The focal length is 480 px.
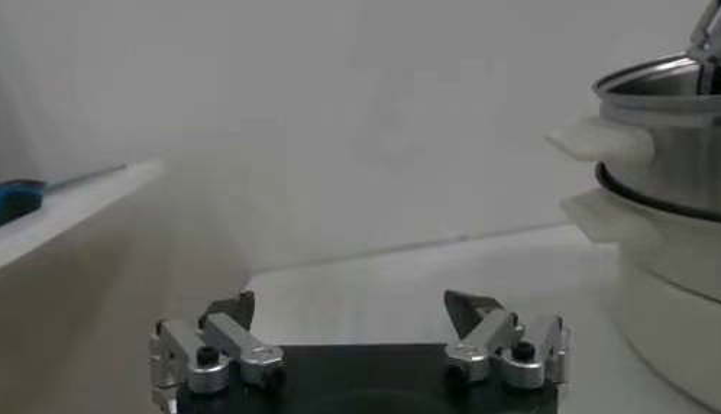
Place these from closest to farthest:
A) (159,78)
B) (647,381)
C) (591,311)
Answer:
(647,381)
(591,311)
(159,78)

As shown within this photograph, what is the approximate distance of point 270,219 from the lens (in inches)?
28.08

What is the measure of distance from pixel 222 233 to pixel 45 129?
0.31 metres

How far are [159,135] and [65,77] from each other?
163mm

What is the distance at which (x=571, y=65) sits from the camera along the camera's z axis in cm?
62.7

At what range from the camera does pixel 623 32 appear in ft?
2.01

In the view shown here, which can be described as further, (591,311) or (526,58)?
(526,58)

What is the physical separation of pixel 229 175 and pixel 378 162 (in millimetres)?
222

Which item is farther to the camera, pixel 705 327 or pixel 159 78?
pixel 159 78

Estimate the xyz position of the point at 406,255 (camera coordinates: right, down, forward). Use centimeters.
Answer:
(6.3, 6.9, 69.0)

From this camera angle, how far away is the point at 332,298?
23.84 inches

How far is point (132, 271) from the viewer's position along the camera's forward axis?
29.66 inches

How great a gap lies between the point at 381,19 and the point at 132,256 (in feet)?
1.74

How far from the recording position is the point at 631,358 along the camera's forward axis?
16.05 inches

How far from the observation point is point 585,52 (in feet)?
2.04

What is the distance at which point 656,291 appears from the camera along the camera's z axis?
351 millimetres

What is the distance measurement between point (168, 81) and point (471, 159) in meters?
0.44

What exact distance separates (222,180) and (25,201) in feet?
1.00

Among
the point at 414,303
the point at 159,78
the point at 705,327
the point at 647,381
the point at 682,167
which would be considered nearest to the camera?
the point at 682,167

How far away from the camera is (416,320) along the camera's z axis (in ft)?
1.72

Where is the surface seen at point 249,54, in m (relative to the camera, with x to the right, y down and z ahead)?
(-0.154, -0.212, 0.642)

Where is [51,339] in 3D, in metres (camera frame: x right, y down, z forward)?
(-0.545, 0.234, 0.803)

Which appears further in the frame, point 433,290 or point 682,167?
point 433,290
